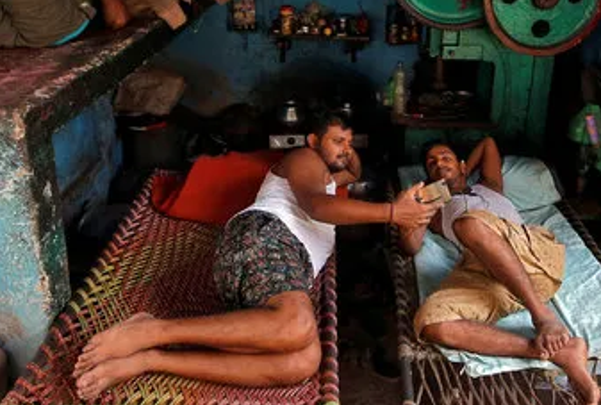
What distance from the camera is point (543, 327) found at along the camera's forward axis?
108 inches

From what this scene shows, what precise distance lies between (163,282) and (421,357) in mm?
1284

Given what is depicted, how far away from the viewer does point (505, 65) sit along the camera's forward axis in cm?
449

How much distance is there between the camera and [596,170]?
4.32 meters

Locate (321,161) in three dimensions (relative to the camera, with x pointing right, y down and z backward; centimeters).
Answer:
(11, -22, -321)

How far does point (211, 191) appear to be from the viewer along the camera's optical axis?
152 inches

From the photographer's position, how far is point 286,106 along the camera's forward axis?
5340 mm

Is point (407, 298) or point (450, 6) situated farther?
point (450, 6)

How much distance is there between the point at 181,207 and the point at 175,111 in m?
2.75

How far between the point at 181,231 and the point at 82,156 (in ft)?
5.37

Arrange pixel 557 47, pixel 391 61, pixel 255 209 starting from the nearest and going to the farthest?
pixel 255 209
pixel 557 47
pixel 391 61

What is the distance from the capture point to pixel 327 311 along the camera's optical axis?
294cm

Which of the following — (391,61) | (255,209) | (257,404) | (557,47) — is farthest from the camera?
(391,61)

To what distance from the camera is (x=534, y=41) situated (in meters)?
4.05

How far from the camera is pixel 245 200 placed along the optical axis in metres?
3.83

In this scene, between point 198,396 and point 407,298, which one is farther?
point 407,298

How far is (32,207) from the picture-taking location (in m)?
2.41

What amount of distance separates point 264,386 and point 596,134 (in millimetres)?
2677

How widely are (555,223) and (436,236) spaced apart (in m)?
0.80

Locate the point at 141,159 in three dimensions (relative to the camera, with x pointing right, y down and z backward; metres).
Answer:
(-1.39, -0.39, -5.61)

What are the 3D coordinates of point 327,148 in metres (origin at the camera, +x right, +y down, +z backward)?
(0.15, -0.29, -3.29)

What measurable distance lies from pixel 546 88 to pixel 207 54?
3.20 meters

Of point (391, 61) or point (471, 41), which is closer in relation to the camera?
point (471, 41)
